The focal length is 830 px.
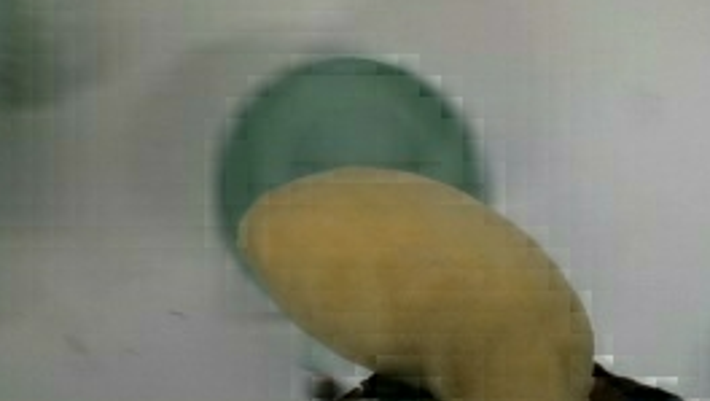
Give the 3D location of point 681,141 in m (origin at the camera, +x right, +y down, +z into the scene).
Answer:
(0.171, -0.031, 0.442)

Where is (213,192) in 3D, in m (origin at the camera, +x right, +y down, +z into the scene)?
(-0.071, -0.004, 0.414)

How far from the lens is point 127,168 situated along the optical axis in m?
0.415

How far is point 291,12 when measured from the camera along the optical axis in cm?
42.8

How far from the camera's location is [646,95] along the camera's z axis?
0.442 metres

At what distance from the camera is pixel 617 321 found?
1.412 ft

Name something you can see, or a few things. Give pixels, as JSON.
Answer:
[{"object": "banana", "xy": [431, 313]}]

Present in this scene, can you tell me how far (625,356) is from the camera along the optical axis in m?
0.428

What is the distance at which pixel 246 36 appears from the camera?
42.6 centimetres

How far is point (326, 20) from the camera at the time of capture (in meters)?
0.429

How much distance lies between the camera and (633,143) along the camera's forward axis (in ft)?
1.447
